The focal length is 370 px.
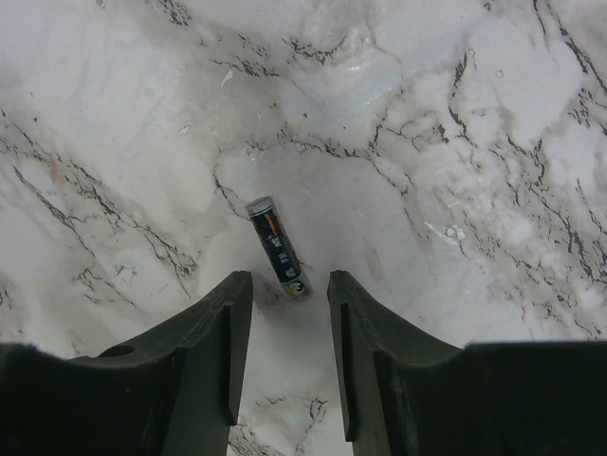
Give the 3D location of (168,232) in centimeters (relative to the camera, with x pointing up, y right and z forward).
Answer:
(-0.1, -5.7, 15.5)

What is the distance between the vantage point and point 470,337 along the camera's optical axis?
0.154 meters

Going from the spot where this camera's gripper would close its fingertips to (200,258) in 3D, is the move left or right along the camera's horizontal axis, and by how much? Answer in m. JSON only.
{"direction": "left", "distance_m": 0.038}

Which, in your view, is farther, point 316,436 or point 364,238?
point 316,436

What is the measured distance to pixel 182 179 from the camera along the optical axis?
0.482 feet

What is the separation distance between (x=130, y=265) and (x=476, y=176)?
0.476 feet

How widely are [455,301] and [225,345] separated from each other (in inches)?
3.80

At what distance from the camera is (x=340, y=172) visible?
0.139 m

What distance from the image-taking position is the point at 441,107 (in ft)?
0.422

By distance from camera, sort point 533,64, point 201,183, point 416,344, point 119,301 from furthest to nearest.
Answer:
point 119,301 → point 201,183 → point 533,64 → point 416,344

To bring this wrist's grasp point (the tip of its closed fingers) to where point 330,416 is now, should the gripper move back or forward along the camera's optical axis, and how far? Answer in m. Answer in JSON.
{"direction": "forward", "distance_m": 0.025}

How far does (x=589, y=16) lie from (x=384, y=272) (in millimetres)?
107

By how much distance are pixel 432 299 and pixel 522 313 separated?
3.6 cm

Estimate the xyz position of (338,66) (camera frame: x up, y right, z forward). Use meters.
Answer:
(0.056, 0.011, 0.128)

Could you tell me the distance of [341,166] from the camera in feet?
0.455

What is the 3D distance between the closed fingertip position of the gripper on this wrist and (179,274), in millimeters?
49

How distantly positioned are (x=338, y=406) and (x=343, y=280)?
7.9 centimetres

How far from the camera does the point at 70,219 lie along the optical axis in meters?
0.158

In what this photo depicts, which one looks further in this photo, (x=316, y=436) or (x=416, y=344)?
(x=316, y=436)

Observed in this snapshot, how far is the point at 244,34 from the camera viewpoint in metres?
0.129

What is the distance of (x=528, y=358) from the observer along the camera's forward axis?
0.109 ft

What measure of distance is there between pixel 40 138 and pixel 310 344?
140mm

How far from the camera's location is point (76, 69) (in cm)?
13.8

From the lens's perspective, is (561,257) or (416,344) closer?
(416,344)

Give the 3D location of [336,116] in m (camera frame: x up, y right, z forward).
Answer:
(0.041, 0.011, 0.133)

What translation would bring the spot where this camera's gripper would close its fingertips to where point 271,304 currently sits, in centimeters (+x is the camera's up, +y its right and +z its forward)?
(-1.2, -0.9, 1.0)

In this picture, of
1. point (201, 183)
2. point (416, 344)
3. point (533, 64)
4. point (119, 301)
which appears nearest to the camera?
point (416, 344)
